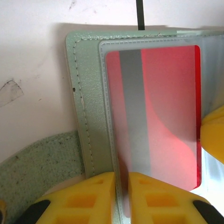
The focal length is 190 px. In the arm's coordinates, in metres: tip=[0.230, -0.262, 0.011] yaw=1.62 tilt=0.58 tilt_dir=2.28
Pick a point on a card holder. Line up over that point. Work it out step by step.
Card holder: at (87, 98)
Going straight down, the gripper lands at: (121, 180)
Offset right in the image ≈ -0.018 m
Offset up in the image ≈ 0.043 m
Image right, in the arm's axes = (cos(yaw), sin(yaw)) = (cos(1.62), sin(1.62)) = (-0.049, 0.999)
Image up, in the arm's axes = (-sin(yaw), cos(yaw)) = (-0.999, -0.049)
Move = offset right * image right + offset up * image up = -0.018 * (-0.049, 0.999) + 0.043 * (-0.999, -0.049) = (-0.042, -0.020) m
Goal = tip + move = (0.230, -0.262) + (-0.042, -0.020) = (0.188, -0.282) m
Length of the move = sqrt((-0.042)^2 + (-0.020)^2) = 0.047 m
Lined up already (within 0.02 m)? 0.047 >= 0.02, so no
